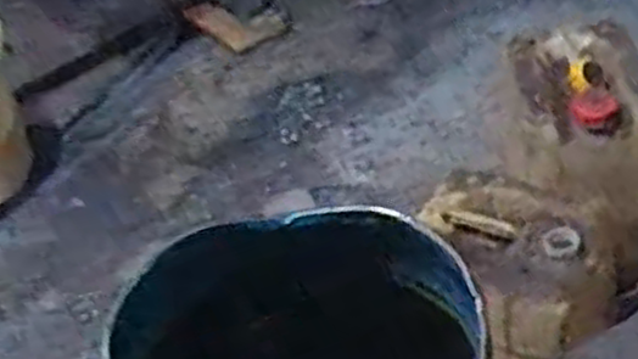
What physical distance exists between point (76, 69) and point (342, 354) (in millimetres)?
1191

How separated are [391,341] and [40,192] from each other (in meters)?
0.927

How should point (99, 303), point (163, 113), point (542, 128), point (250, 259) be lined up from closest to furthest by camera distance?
1. point (250, 259)
2. point (542, 128)
3. point (99, 303)
4. point (163, 113)

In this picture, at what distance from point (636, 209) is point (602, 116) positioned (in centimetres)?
15.7

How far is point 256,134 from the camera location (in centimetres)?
196.1

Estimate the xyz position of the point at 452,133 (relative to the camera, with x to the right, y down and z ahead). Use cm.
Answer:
(27.5, -9.5, 194.8)

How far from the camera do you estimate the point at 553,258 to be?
4.243ft

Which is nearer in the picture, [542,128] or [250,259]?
[250,259]

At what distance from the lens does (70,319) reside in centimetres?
167.0

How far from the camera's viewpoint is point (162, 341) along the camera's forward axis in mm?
1072

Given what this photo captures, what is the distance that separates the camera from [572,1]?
2.277 meters

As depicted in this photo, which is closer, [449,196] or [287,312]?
[287,312]

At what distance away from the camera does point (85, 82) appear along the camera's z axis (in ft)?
6.840

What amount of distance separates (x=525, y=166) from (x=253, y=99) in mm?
841

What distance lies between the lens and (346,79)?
6.825 ft

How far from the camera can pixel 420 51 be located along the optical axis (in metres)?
2.127

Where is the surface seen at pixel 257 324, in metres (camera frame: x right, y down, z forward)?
(-0.066, 0.160, 1.074)

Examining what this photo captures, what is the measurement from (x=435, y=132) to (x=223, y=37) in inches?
20.66

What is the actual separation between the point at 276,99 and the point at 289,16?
7.33 inches

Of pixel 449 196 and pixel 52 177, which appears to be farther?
pixel 52 177

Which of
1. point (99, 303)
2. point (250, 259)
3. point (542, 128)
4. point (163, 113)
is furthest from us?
point (163, 113)

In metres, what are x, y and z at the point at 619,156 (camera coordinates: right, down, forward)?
(0.429, -0.033, 1.329)

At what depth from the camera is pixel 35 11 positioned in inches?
90.20
